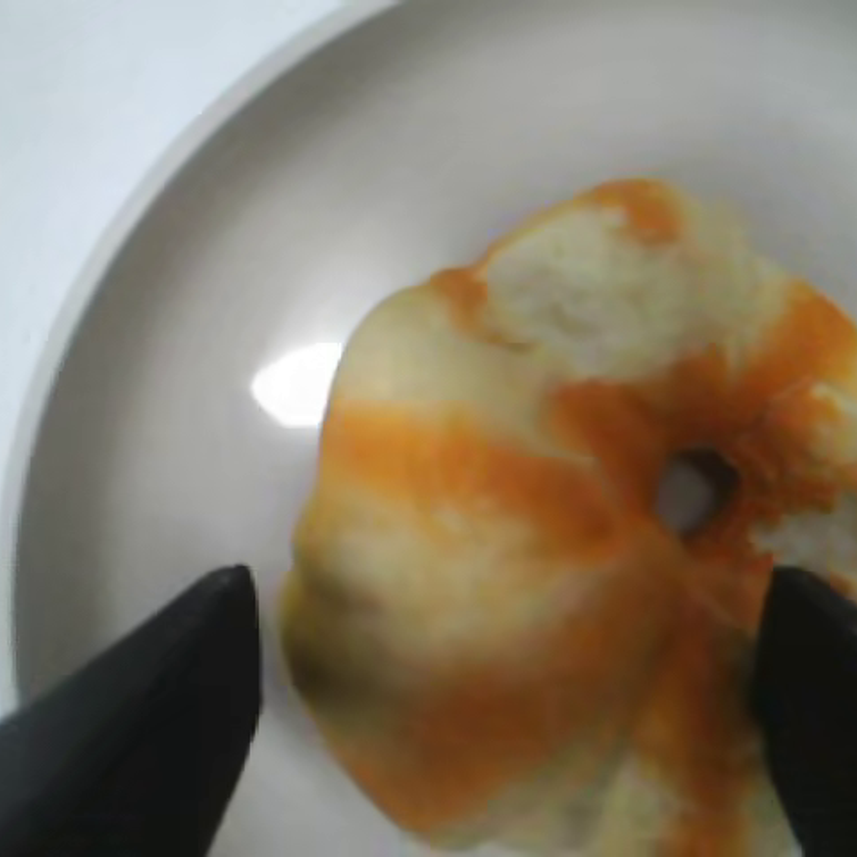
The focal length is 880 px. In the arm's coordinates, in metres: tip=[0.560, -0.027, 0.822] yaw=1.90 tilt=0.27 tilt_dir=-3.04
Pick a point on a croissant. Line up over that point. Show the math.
Croissant: pixel (595, 518)
Spot straight below the gripper: (504, 630)
Error right in the picture ≈ 0.013 m
Error up in the picture ≈ 0.014 m
Picture right, in the arm's axes = (cos(yaw), sin(yaw)) = (cos(1.90), sin(1.90)) = (-0.323, 0.946)
Picture up, in the arm's axes = (-sin(yaw), cos(yaw)) = (-0.946, -0.323)
Move = error right × picture right + error up × picture up = 0.013 × (-0.323, 0.946) + 0.014 × (-0.946, -0.323) = (-0.017, 0.008) m
Goal = tip + move = (0.560, -0.027) + (-0.017, 0.008) = (0.543, -0.019) m
Length of the move = √((-0.017)² + 0.008²) = 0.019 m
Lined up to begin with (within 0.02 m)? 0.019 < 0.02, so yes
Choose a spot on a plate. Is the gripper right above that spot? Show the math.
Plate: pixel (168, 357)
Spot straight below the gripper: (504, 630)
Error right in the picture ≈ -0.053 m
Error up in the picture ≈ 0.035 m
Picture right, in the arm's axes = (cos(yaw), sin(yaw)) = (cos(1.90), sin(1.90)) = (-0.323, 0.946)
Picture up, in the arm's axes = (-sin(yaw), cos(yaw)) = (-0.946, -0.323)
Move = error right × picture right + error up × picture up = -0.053 × (-0.323, 0.946) + 0.035 × (-0.946, -0.323) = (-0.016, -0.061) m
Goal = tip + move = (0.560, -0.027) + (-0.016, -0.061) = (0.544, -0.088) m
Length of the move = √((-0.016)² + (-0.061)²) = 0.063 m
Lined up (within 0.02 m)? 0.063 ≥ 0.02, so no
